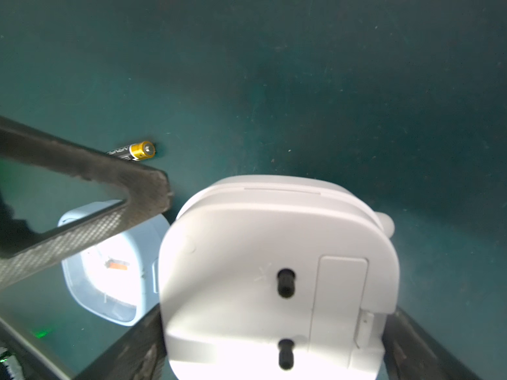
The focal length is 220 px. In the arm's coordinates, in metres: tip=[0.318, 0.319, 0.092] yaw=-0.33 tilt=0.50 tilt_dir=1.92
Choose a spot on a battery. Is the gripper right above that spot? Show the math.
Battery: pixel (141, 151)
Where the gripper would land: (269, 316)
Error right in the image ≈ -0.139 m
Error up in the image ≈ 0.075 m
Image right, in the arm's axes = (cos(yaw), sin(yaw)) = (cos(-0.33), sin(-0.33)) = (0.946, -0.324)
Image up, in the arm's axes = (-sin(yaw), cos(yaw)) = (0.324, 0.946)
Move = error right × image right + error up × image up = -0.139 × (0.946, -0.324) + 0.075 × (0.324, 0.946) = (-0.107, 0.116) m
New position = tip + move = (0.318, 0.319) + (-0.107, 0.116) = (0.211, 0.435) m
Length of the move = √((-0.107)² + 0.116²) = 0.158 m
Lined up (within 0.02 m)? 0.158 ≥ 0.02, so no
